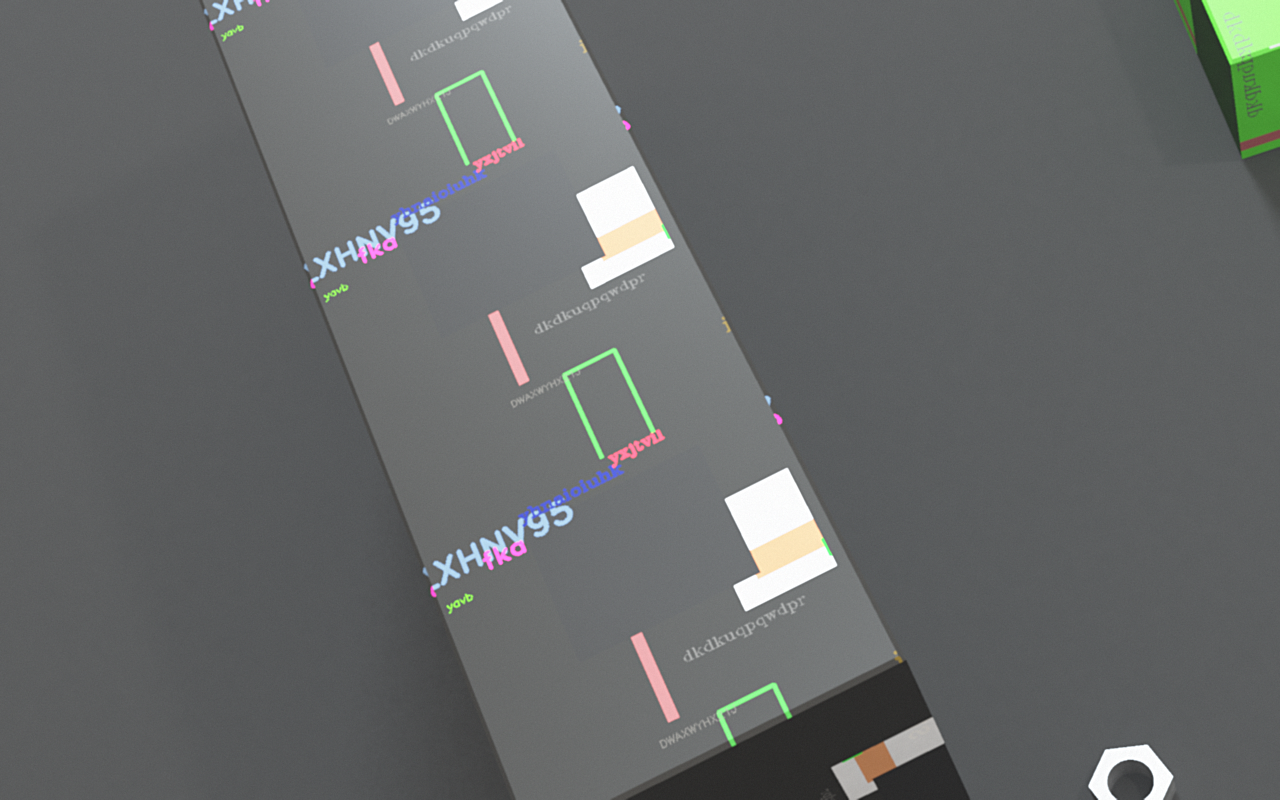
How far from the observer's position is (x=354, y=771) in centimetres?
61.2

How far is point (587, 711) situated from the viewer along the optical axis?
1.263 feet

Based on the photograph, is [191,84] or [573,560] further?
[191,84]

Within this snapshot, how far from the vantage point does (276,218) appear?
0.708 meters

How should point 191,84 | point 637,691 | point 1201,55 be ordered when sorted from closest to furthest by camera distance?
1. point 637,691
2. point 1201,55
3. point 191,84

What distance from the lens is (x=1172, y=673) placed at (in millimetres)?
566

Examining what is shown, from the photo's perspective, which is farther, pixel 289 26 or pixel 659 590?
pixel 289 26

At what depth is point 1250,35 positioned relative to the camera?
0.596 meters

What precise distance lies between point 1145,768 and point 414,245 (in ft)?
0.721

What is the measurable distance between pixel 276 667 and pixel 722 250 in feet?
0.529

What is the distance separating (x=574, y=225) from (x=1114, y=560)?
0.207 meters

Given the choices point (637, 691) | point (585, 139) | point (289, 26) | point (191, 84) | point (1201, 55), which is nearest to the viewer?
point (637, 691)

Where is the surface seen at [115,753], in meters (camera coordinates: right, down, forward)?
(-0.135, 0.091, 0.634)

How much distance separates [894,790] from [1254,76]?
26.1 cm

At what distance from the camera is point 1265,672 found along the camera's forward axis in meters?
0.560

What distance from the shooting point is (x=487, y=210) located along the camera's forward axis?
0.439m

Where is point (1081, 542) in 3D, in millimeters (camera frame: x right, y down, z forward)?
(106, 34, 588)

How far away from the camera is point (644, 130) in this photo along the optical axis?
68.6cm

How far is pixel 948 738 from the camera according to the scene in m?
0.573

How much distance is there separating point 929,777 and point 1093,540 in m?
0.188

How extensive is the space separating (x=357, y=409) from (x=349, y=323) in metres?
0.233

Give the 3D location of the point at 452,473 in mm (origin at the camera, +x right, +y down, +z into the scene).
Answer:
(-32, 12, 414)
